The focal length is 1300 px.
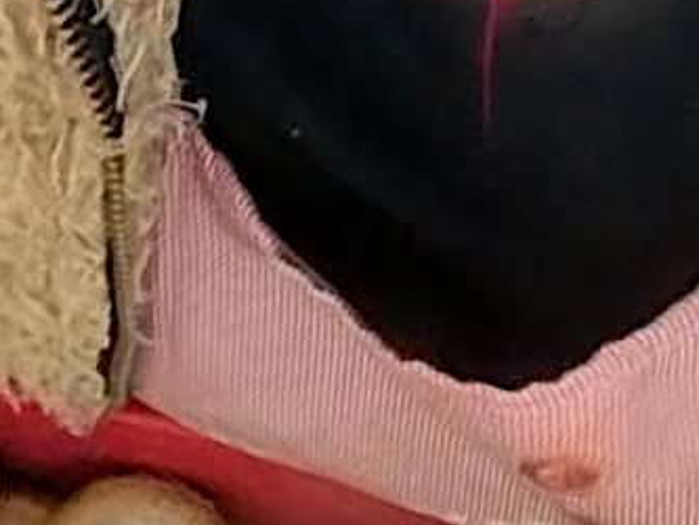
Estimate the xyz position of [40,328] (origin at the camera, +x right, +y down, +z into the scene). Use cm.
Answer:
(-6.1, 1.3, 25.8)

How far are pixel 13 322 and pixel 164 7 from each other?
0.303 ft

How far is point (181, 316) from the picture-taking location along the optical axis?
0.262 m

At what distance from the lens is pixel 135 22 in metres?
0.195

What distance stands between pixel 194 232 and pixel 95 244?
2.0cm

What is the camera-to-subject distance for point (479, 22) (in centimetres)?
21.9

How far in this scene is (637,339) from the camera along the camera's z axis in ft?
0.692

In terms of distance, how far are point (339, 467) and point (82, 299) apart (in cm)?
7.7

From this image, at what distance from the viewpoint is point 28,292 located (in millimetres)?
251

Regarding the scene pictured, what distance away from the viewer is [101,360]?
25.8cm

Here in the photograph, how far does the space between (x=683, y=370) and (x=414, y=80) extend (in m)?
0.067

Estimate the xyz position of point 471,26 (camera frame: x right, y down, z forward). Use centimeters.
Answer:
(2.0, -4.0, 22.0)

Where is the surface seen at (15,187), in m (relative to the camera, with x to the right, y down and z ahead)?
(-0.058, -0.013, 0.227)

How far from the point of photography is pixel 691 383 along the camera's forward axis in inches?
8.77

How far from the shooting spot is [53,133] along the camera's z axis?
8.69 inches

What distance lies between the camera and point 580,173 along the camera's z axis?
9.25 inches

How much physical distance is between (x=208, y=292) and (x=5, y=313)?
0.042 metres

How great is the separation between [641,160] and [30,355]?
0.130 metres
